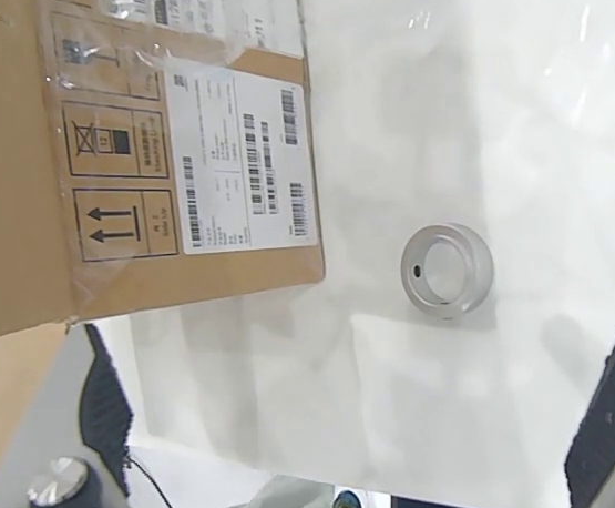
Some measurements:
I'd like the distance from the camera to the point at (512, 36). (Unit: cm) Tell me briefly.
24.8 cm.
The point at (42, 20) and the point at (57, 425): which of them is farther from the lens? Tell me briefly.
I think the point at (42, 20).
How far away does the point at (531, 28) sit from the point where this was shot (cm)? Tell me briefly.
Approximately 24.0 cm.
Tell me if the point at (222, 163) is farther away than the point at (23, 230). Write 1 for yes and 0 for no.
1
